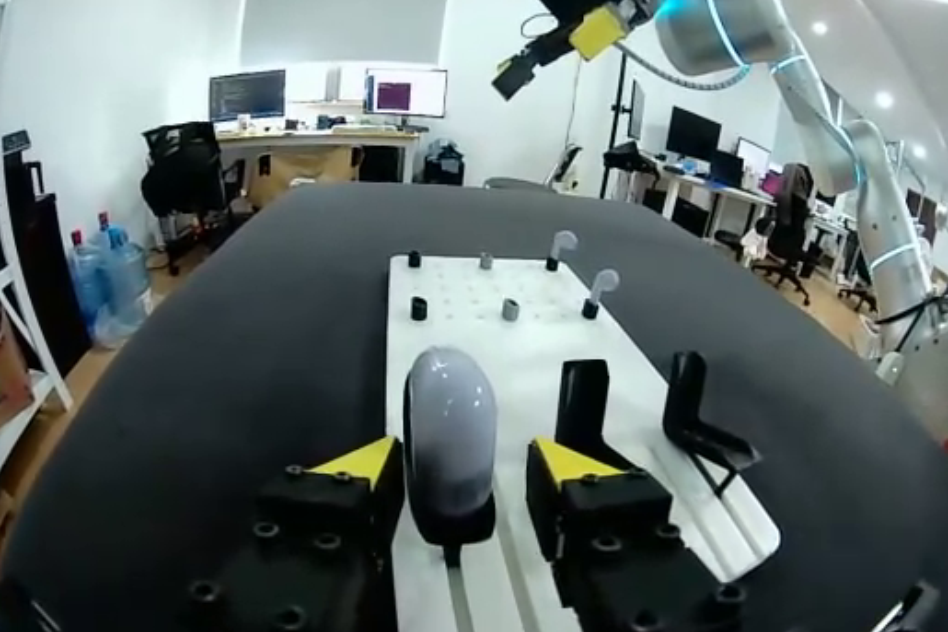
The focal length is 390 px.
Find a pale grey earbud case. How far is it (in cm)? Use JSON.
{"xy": [450, 437], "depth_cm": 9.7}
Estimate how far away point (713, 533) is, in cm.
11.2
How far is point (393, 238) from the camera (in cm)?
39.3
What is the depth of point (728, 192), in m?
2.128
